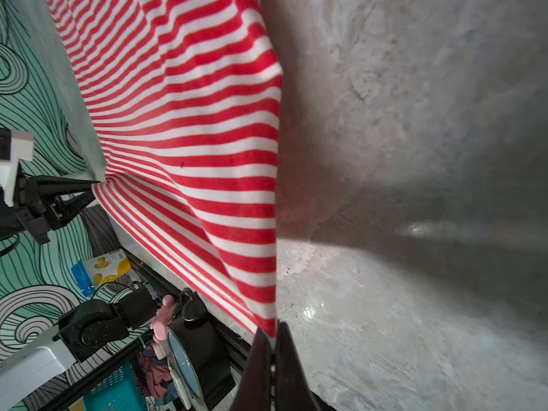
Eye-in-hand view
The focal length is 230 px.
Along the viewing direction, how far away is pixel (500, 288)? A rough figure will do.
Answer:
Approx. 8 cm
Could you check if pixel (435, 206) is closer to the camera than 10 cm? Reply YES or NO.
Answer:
YES
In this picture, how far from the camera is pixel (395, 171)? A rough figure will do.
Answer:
Approx. 9 cm
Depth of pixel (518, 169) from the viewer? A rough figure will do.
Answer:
Approx. 6 cm
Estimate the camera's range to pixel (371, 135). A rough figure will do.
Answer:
Approx. 9 cm
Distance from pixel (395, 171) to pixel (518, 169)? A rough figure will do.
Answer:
Approx. 3 cm
